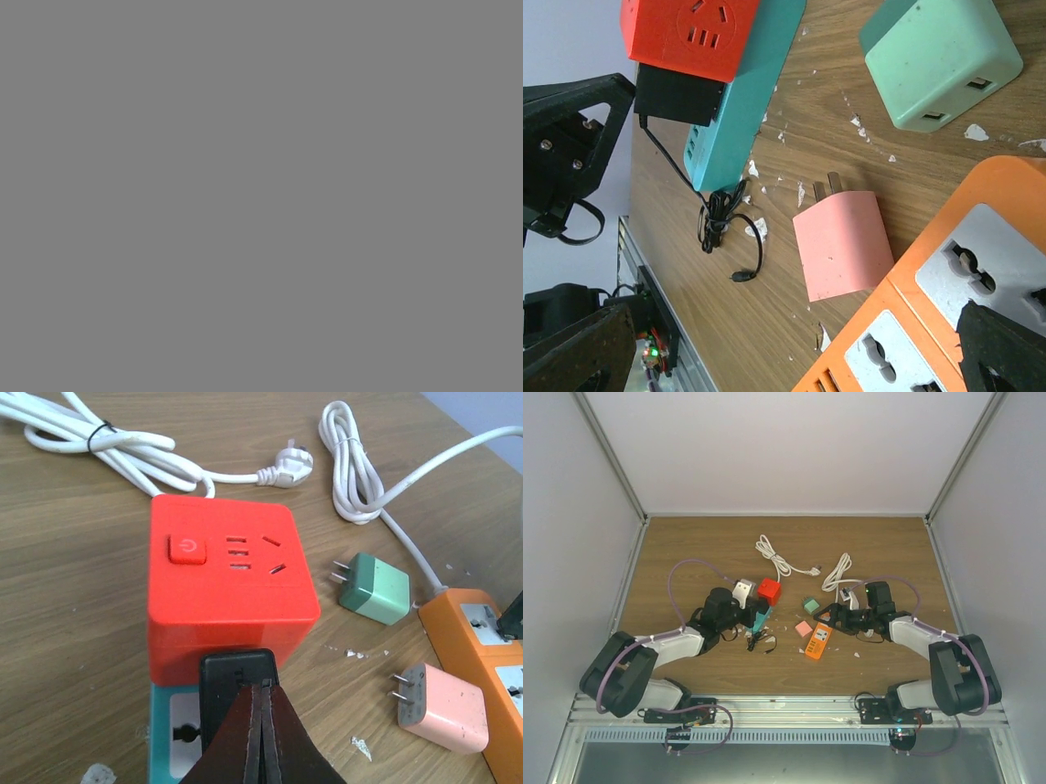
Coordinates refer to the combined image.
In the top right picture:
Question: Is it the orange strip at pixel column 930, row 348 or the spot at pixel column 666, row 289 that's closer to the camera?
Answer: The orange strip at pixel column 930, row 348 is closer to the camera.

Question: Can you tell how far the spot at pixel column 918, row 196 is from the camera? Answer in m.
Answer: Approximately 0.147 metres.

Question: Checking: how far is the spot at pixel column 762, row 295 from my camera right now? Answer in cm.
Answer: Its depth is about 25.7 centimetres.

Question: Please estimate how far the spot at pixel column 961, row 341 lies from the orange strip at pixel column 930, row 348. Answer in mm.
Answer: It comes to 19 millimetres.

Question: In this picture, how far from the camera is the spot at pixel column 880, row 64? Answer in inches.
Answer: It's about 5.1 inches away.

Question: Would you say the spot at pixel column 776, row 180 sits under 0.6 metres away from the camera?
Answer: Yes.

